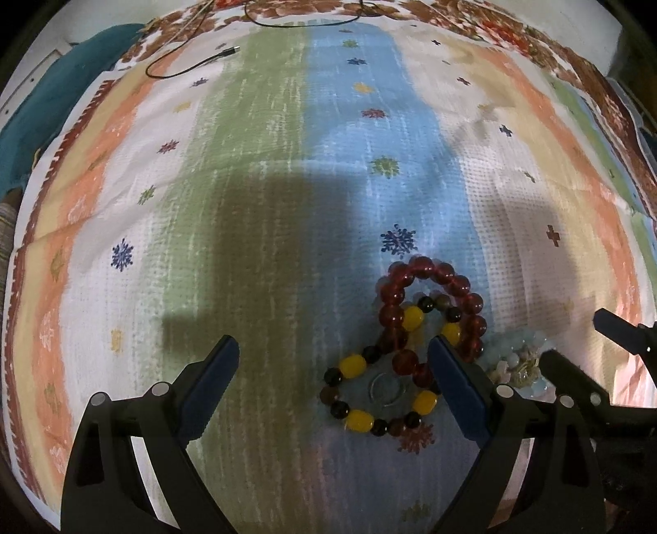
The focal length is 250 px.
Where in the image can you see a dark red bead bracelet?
(435, 287)

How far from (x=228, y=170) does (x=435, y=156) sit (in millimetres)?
153

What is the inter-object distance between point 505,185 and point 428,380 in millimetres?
160

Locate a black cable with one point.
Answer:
[228,51]

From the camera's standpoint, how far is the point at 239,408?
0.11m

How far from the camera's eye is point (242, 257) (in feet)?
0.46

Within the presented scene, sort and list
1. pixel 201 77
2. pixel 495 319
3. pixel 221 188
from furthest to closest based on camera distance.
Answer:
pixel 201 77
pixel 221 188
pixel 495 319

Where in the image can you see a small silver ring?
[385,389]

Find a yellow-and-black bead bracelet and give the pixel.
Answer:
[357,418]

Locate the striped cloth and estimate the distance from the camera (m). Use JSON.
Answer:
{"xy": [263, 164], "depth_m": 0.161}

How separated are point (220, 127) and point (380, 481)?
28.2 centimetres

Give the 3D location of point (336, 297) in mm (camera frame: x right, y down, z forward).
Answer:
(2, 14, 136)

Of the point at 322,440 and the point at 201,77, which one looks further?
the point at 201,77

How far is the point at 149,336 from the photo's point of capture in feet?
0.39

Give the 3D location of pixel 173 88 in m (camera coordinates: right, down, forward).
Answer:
(-0.203, -0.232, 0.207)

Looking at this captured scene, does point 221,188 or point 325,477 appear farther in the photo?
point 221,188

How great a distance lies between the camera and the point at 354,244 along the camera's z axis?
0.15 meters

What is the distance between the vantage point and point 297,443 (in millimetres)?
108

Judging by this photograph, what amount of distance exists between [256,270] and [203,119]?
0.554 feet

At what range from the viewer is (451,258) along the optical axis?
0.468 feet

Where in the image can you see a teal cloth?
[49,102]

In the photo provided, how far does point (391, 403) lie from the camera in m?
0.12

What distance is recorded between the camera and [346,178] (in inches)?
6.26
